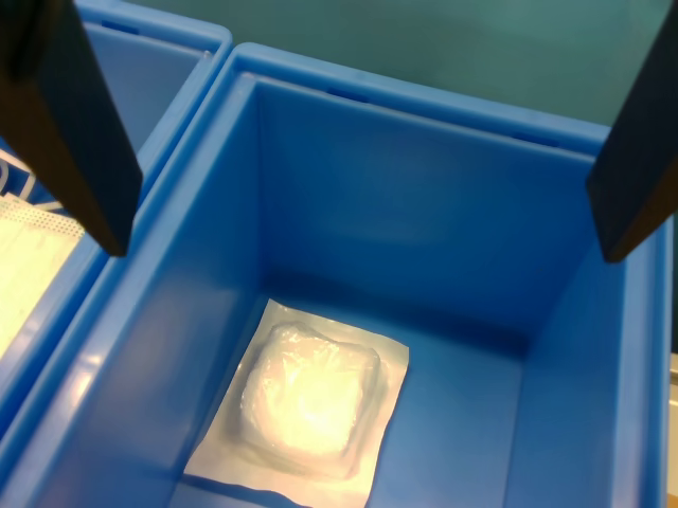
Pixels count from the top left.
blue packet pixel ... Not in view.
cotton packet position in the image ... (313,396)
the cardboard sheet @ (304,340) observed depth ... Not in frame.
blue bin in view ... Yes.
